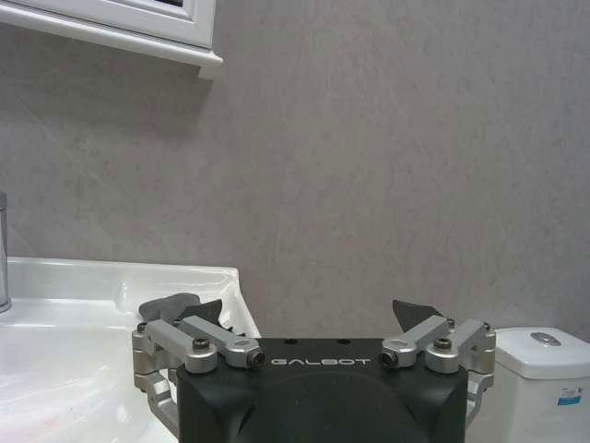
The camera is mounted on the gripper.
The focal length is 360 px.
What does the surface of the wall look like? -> The wall is grey with a faint mottled pattern.
Camera distance of the spot @ (162, 305)? Use centimeters. -> approx. 60.0 cm
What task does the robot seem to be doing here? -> Possibly cleaning a bathroom sink
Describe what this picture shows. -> A black and silver robot gripper is in a bathroom, with a white sink on the left, part of a white cabinet above it, a white toilet tank on the right and a grey wall behind.
